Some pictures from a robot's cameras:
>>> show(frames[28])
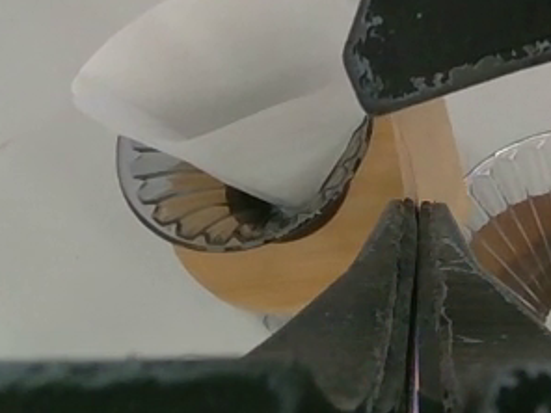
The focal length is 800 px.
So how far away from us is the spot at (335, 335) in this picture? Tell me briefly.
I'd say 3.4 inches.
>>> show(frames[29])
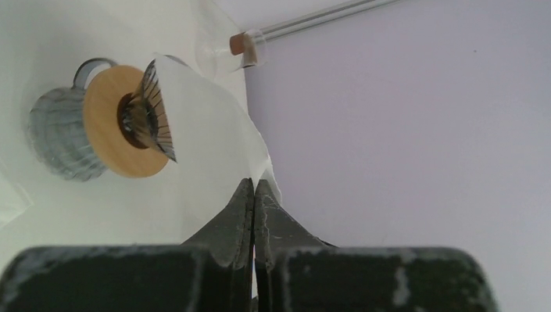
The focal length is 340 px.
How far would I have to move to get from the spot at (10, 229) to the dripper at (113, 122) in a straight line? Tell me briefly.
Approximately 5.6 inches.
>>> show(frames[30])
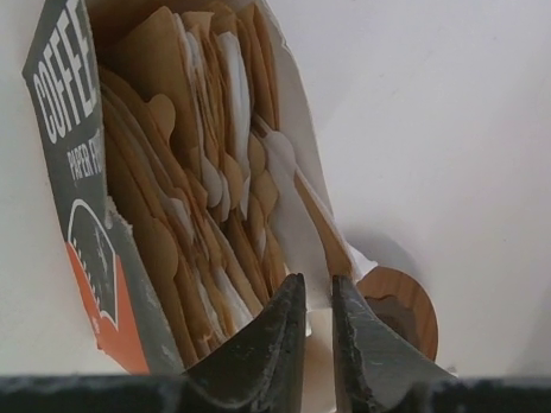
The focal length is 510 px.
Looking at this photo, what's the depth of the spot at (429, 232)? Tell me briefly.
Estimated at 13.5 inches.
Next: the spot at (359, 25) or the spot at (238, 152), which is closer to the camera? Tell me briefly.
The spot at (238, 152) is closest.
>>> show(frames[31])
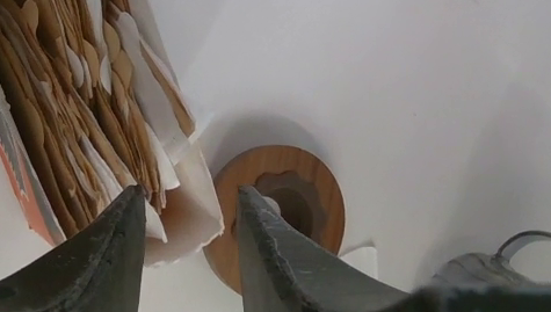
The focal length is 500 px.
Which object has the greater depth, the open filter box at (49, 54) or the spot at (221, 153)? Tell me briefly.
It's the spot at (221, 153).
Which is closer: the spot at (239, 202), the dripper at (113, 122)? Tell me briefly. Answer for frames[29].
That's the spot at (239, 202).
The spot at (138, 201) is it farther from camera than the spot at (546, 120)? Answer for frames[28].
No
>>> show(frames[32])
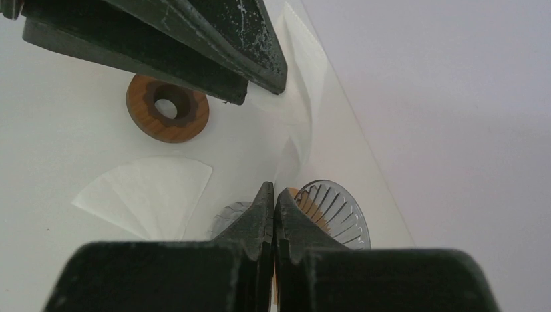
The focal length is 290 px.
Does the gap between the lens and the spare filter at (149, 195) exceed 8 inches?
Yes
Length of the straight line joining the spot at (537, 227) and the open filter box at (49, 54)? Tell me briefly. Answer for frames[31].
I get 17.7 inches.
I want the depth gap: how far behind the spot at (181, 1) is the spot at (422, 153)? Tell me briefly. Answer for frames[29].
5.0 inches farther.
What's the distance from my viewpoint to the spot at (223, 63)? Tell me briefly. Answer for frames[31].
Somewhere near 12.7 inches.
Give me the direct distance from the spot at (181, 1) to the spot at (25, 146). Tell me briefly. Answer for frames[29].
Just about 17.9 inches.
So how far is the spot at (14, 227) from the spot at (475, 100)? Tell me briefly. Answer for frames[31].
Just about 14.4 inches.
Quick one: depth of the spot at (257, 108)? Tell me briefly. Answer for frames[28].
About 14.0 inches from the camera.
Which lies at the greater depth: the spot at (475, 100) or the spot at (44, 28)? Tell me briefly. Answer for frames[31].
The spot at (475, 100) lies farther out.
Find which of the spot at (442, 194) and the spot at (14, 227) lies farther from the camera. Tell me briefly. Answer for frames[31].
The spot at (442, 194), I'd say.
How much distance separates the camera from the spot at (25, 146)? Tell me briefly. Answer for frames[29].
13.2 inches from the camera.
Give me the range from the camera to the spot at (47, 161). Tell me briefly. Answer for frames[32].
Roughly 11.0 inches from the viewpoint.
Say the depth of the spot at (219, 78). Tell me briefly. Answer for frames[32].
I'd say 4.7 inches.
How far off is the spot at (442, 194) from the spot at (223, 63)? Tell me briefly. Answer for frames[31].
About 8.4 inches.
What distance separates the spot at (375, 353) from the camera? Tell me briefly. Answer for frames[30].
About 3.4 inches from the camera.
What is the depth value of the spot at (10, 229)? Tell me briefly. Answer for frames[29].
Estimated at 12.2 inches.
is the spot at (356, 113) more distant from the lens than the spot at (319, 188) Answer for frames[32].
Yes
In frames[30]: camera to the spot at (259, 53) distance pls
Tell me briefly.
The camera is 6.0 inches from the spot at (259, 53).
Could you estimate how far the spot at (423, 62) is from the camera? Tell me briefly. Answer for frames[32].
The spot at (423, 62) sits about 21.0 inches away.
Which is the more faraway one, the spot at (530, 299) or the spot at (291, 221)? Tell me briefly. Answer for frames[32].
I think the spot at (530, 299).
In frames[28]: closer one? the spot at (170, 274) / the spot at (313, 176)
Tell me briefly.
The closer one is the spot at (313, 176).
